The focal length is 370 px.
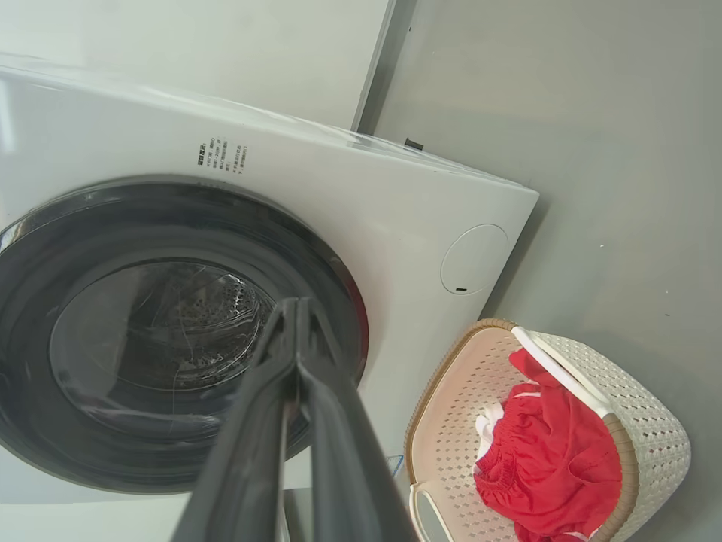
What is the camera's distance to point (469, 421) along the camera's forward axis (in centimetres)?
55.5

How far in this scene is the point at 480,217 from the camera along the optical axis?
0.535 metres

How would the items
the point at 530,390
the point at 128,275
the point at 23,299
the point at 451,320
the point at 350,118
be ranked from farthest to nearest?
the point at 350,118, the point at 451,320, the point at 530,390, the point at 128,275, the point at 23,299

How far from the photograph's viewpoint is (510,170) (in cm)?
67.1

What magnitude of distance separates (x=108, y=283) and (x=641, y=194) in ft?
2.094

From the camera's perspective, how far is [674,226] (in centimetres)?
44.4

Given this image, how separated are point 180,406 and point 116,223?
32.4 centimetres

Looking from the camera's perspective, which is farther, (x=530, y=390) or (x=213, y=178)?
(x=530, y=390)

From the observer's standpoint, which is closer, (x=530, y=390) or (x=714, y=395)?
(x=714, y=395)

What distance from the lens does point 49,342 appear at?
15.05 inches

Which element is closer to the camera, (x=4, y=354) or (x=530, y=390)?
(x=4, y=354)

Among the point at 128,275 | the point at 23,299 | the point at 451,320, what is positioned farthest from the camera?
the point at 451,320

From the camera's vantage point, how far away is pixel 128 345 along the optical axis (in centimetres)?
47.3

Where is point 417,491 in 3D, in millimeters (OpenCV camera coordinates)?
(80, 312, 513)

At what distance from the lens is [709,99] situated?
434 millimetres

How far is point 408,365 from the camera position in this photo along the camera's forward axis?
0.610 m

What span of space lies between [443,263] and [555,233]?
0.561ft

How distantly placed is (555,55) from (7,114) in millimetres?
716

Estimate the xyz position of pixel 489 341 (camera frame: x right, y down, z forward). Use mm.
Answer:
(157, 87, 473)

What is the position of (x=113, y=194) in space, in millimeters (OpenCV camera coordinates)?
(-241, -75, 339)

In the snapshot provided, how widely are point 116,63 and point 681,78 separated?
1044 mm

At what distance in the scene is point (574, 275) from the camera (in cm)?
53.7

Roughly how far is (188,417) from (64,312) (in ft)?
0.835
